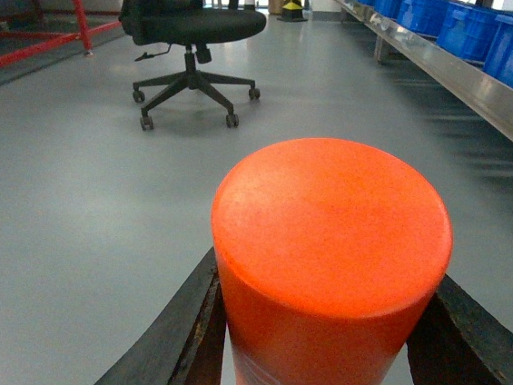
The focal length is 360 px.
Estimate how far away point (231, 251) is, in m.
0.061
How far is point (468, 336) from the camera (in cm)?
6.5
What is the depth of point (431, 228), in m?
0.064
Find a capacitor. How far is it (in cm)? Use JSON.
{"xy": [332, 225], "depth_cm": 6.3}
